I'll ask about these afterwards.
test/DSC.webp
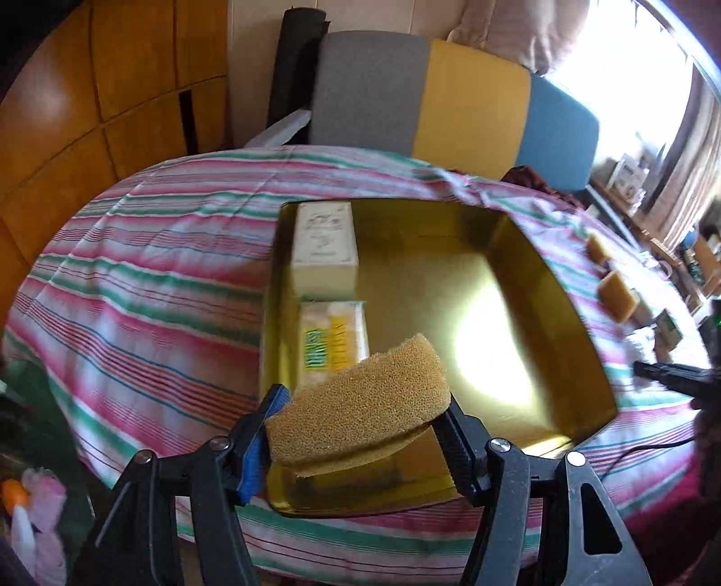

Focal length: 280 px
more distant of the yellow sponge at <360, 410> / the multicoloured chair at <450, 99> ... The multicoloured chair
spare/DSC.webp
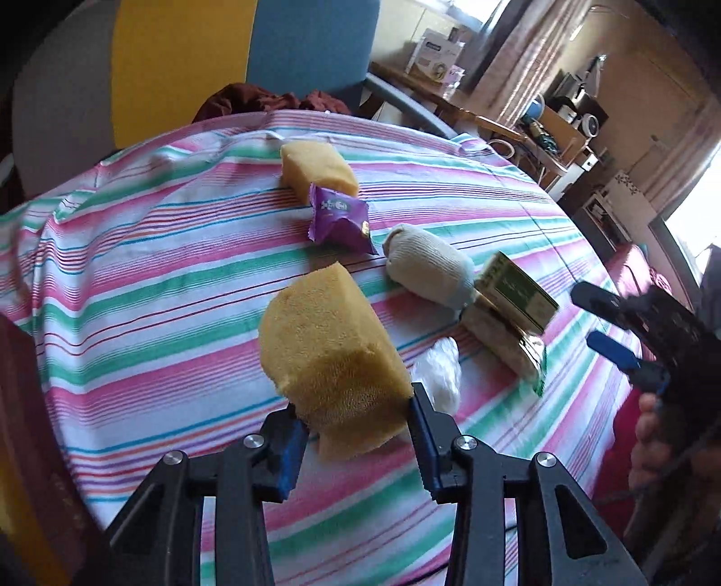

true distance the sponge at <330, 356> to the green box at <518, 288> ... 18 centimetres
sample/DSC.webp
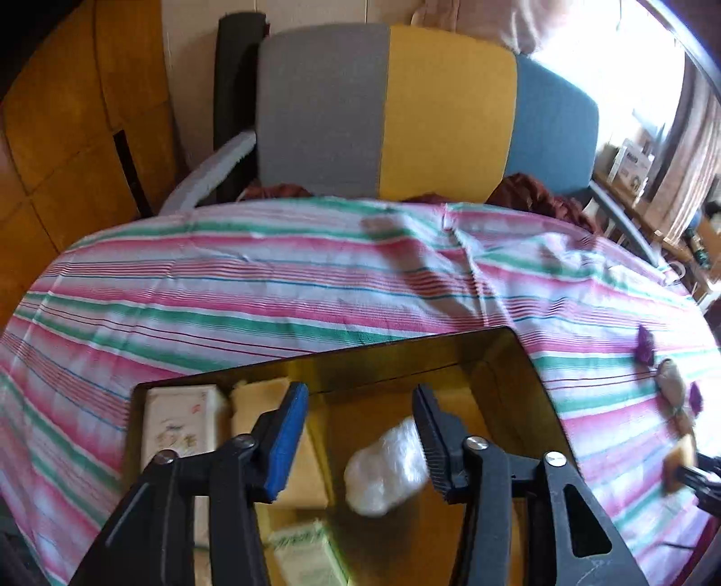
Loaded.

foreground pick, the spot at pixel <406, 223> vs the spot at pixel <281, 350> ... The spot at pixel <281, 350>
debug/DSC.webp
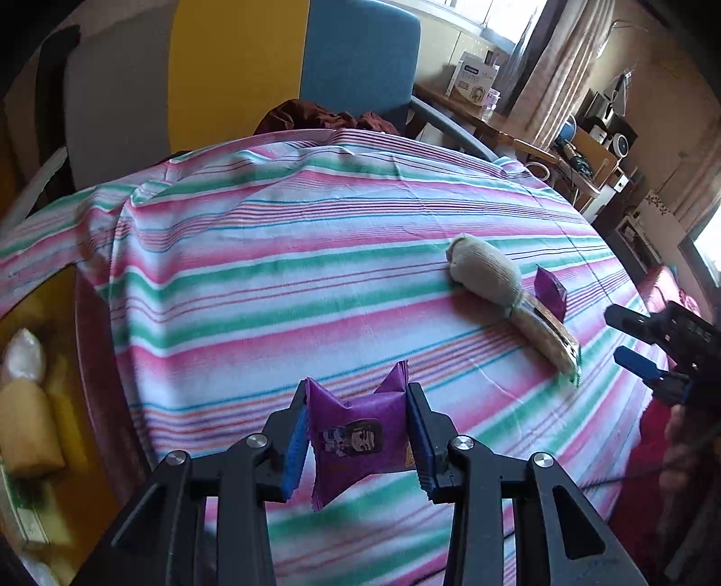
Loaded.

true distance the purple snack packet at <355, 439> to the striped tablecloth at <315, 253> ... 17 centimetres
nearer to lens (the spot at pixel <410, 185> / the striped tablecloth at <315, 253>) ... The striped tablecloth at <315, 253>
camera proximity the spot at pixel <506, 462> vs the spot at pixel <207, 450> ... The spot at pixel <506, 462>
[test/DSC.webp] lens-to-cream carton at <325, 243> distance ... 23 centimetres
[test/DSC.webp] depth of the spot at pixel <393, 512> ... 11 centimetres
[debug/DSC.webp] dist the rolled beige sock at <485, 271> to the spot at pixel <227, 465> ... 23 centimetres
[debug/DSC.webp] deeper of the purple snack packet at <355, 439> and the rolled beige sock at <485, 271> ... The rolled beige sock
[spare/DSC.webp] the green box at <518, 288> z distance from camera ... 20 centimetres
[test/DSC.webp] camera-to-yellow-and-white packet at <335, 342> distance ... 20 centimetres
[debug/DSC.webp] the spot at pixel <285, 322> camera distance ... 19 centimetres
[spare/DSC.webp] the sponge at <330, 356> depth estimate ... 8 centimetres
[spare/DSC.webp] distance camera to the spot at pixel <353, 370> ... 9 centimetres
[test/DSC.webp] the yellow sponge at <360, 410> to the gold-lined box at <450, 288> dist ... 22 centimetres
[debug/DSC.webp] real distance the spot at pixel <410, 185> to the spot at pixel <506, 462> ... 34 centimetres
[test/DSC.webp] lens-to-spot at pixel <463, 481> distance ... 7 centimetres
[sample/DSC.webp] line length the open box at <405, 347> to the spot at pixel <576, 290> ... 26 centimetres
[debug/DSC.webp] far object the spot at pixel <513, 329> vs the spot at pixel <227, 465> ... The spot at pixel <513, 329>
